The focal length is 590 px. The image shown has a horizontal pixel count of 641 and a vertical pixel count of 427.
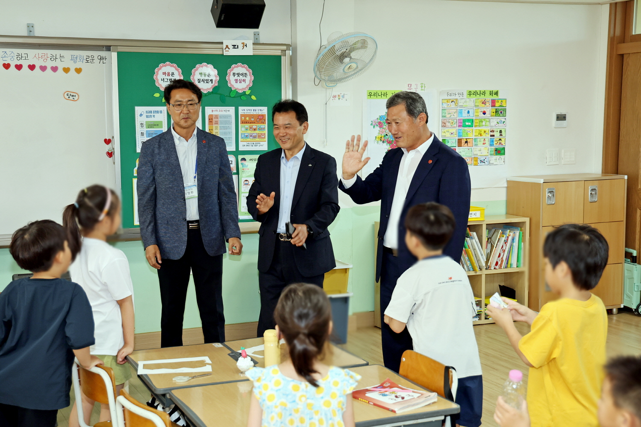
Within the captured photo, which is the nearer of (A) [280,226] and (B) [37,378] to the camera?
(B) [37,378]

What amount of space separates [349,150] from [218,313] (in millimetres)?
1489

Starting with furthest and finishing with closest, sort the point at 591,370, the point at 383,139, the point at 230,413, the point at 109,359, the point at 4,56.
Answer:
the point at 383,139
the point at 4,56
the point at 109,359
the point at 230,413
the point at 591,370

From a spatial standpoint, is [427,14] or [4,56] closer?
[4,56]

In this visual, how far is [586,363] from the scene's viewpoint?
1506 millimetres

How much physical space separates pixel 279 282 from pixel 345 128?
5.94ft

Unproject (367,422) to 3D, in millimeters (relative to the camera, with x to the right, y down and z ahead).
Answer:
(131, 581, 1624)

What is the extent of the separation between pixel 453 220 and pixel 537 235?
0.11m

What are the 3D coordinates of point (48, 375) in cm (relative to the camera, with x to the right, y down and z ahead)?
(-81, 48, 174)

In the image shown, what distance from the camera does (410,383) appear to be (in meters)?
1.92

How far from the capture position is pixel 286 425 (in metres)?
1.31

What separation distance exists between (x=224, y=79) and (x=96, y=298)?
297 centimetres

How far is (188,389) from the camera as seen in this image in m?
1.91

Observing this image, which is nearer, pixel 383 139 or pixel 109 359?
pixel 109 359

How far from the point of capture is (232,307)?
453 cm

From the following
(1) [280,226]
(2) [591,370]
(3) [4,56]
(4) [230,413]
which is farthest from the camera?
(3) [4,56]

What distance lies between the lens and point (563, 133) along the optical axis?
5398 millimetres

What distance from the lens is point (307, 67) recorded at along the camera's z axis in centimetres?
446

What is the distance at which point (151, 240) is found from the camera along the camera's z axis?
261cm

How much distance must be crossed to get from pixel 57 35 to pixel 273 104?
154 centimetres

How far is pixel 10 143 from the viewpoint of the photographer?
3.88 m

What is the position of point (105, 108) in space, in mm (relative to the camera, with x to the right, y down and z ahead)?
(-1494, -733, 4074)

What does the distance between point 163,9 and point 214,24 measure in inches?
14.5
